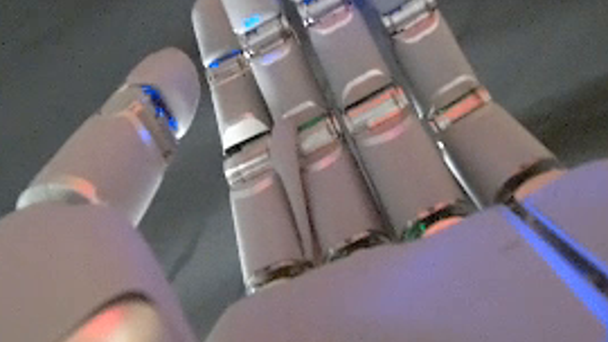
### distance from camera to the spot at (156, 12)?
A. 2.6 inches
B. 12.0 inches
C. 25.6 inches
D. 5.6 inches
C. 25.6 inches

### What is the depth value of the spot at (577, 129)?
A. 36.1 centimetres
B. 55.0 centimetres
B. 55.0 centimetres

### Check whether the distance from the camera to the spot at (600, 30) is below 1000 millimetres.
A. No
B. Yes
B. Yes

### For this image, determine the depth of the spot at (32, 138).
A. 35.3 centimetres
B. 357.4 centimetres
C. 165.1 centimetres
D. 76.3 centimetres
D. 76.3 centimetres

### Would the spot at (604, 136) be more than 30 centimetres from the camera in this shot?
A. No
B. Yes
B. Yes

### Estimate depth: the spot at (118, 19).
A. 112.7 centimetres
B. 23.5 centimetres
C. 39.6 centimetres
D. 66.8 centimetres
D. 66.8 centimetres

